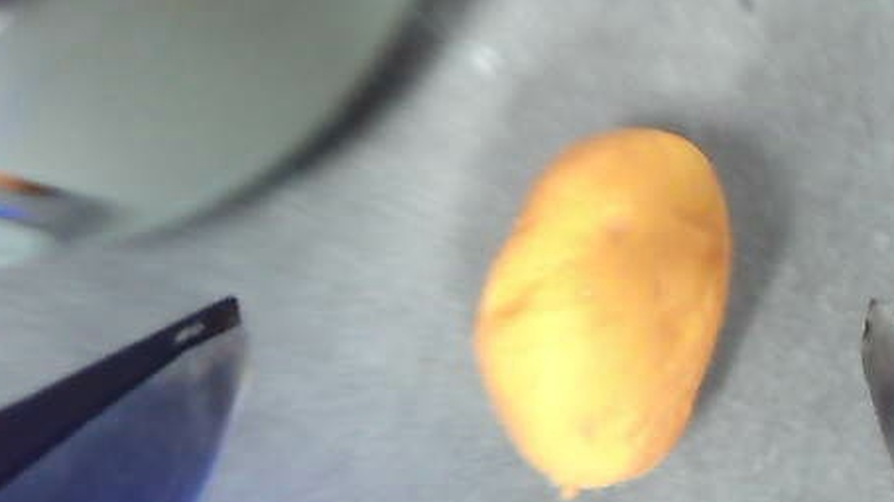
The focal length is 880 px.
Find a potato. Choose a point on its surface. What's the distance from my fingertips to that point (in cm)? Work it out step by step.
Where the fingertips would meet: at (558, 322), depth ≈ 13.4 cm
Potato: at (607, 282), depth ≈ 21.0 cm
Ahead = object depth - fingertip depth = 21.0 - 13.4 = 7.6 cm
Right of the fingertips ≈ 1.2 cm
Down from the fingertips ≈ 0.5 cm
Distance = √(ahead² + right² + down²) = √(7.6² + 1.2² + 0.5²) = 7.7 cm
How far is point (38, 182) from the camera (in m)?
0.223
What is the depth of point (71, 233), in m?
0.247
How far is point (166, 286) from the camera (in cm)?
30.5
